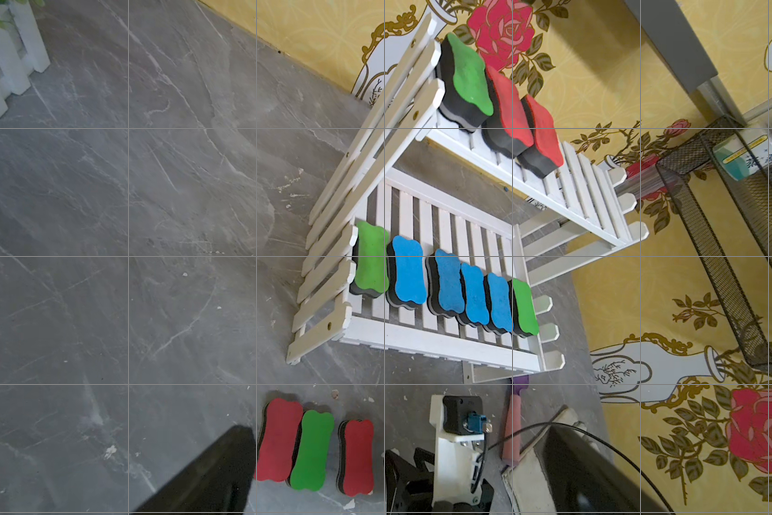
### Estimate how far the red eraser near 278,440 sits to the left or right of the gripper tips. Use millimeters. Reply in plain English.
The TCP must translate sideways to align with the red eraser near 278,440, by 122 mm left.

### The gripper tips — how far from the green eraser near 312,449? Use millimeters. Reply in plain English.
The green eraser near 312,449 lies roughly 292 mm from the fingertips.

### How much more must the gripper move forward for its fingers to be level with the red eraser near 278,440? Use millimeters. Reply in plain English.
The forward offset of the red eraser near 278,440 from the gripper's fingertips along the tool axis is 151 mm.

